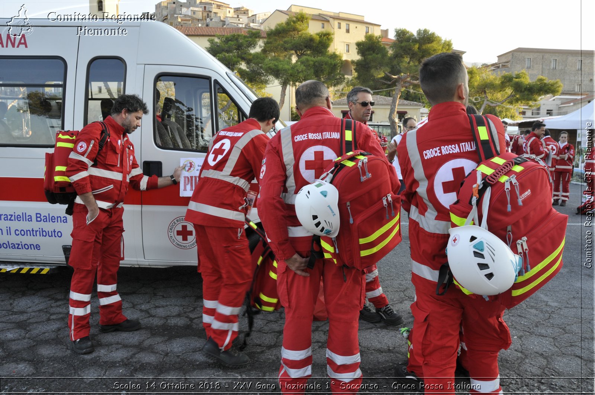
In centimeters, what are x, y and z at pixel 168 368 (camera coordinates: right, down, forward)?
(-101, 133, 327)

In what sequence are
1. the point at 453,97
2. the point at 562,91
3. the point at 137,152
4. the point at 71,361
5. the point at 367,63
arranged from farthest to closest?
the point at 562,91, the point at 367,63, the point at 137,152, the point at 71,361, the point at 453,97

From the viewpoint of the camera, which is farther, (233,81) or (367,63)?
(367,63)

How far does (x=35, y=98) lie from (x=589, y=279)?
7126mm

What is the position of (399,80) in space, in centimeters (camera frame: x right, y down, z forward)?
(1060, -1216, 4347)

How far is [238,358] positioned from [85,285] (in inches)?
57.8

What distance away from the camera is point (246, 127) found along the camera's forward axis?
11.1ft

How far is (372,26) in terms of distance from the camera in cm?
7844

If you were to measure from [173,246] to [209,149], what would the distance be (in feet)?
4.95

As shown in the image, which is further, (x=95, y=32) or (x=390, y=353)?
(x=95, y=32)

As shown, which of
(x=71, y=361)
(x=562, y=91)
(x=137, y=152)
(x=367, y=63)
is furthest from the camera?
(x=562, y=91)

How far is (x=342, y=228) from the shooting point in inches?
92.9

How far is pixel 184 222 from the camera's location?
4.44 m

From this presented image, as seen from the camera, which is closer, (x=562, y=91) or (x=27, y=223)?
(x=27, y=223)

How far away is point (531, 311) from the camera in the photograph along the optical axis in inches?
171

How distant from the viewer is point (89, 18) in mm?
4609

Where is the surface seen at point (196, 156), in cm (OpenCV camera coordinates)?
(-106, -43, 441)

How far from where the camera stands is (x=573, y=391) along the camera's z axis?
2.96 meters

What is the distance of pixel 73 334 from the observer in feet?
11.6

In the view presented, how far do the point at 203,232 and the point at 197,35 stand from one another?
58206mm

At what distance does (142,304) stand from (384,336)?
2557 mm

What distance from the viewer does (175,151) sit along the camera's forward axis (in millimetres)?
4445

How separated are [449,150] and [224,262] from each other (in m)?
1.98
